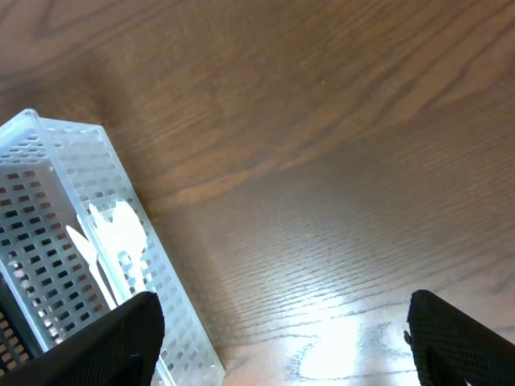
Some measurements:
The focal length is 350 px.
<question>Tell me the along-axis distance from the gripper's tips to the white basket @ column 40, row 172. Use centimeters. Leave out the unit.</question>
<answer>30.4</answer>
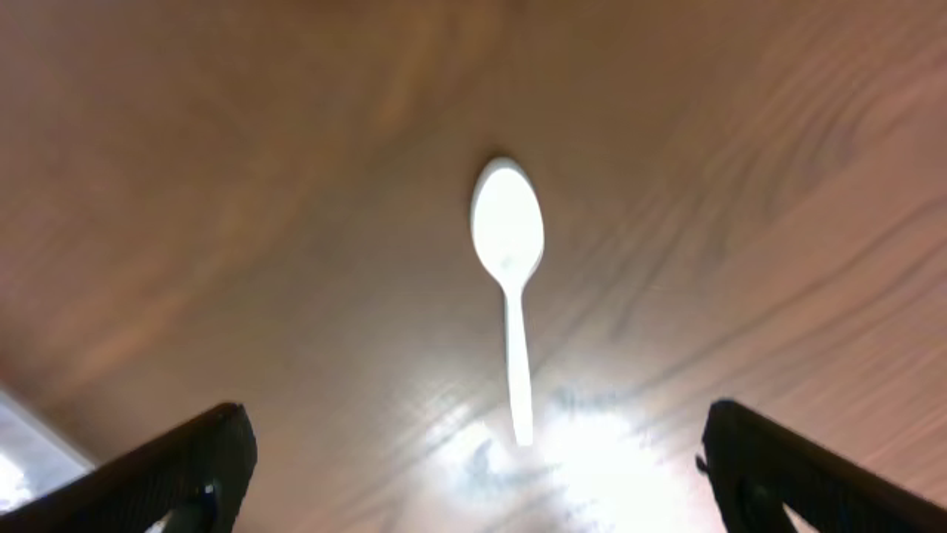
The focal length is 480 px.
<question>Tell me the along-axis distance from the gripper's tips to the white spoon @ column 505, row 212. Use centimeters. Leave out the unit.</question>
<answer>18.5</answer>
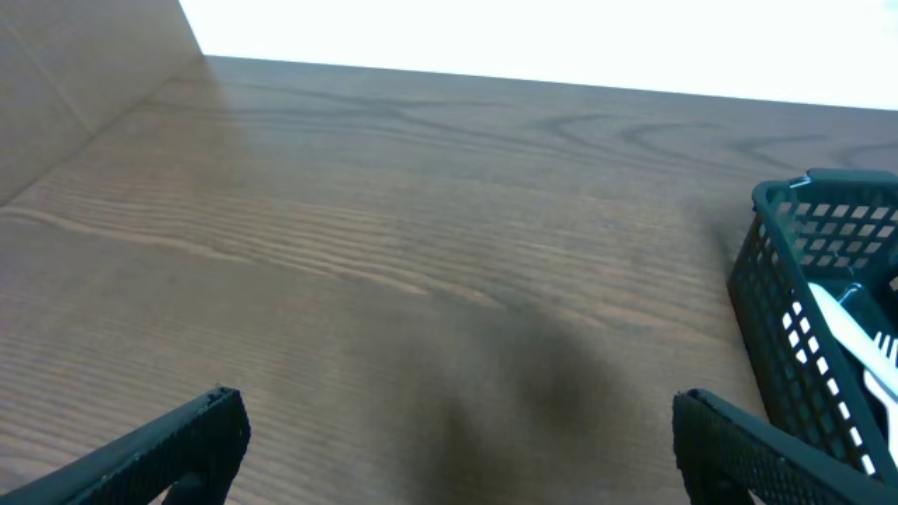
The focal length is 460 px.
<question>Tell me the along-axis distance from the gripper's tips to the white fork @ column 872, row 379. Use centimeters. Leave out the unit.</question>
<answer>15.0</answer>
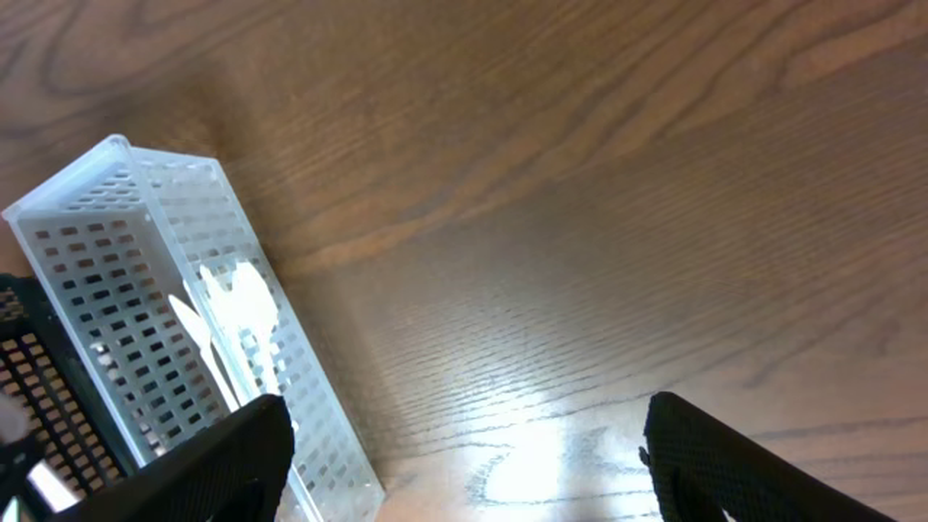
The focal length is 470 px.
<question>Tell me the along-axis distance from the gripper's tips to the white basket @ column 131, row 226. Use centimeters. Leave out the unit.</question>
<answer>30.1</answer>
